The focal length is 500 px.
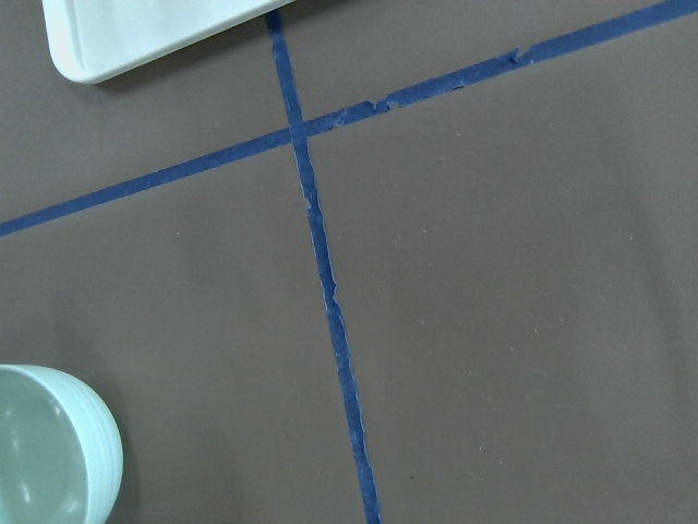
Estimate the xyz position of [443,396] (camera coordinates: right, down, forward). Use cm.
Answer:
(5.2, 7.7, 28.4)

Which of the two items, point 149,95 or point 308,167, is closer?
point 308,167

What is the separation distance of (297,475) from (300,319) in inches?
3.80

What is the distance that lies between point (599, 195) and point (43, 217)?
14.89 inches

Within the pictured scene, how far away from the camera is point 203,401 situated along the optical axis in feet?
1.094

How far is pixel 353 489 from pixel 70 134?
1.039 ft

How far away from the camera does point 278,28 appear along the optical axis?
31.6 centimetres

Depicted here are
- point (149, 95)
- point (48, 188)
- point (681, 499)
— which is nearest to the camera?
point (681, 499)

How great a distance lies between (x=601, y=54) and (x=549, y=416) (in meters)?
0.190

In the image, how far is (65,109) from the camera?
0.371 m

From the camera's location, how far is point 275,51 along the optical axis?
1.038 feet

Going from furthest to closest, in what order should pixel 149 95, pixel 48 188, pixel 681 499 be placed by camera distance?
pixel 48 188 → pixel 149 95 → pixel 681 499

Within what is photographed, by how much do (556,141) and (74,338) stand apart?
348 mm

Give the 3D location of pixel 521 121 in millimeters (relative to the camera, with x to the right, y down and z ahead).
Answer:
(92, -74, 270)

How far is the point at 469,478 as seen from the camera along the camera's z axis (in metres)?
0.279

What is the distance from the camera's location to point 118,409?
1.167 feet

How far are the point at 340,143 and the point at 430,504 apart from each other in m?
0.216

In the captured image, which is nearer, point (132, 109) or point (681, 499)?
point (681, 499)

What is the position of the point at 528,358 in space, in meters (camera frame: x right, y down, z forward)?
(0.095, 0.053, 0.270)

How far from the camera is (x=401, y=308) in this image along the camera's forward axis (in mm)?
291

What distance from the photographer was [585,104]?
260mm

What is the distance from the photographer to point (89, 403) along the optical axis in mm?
324

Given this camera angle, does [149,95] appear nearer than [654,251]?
No
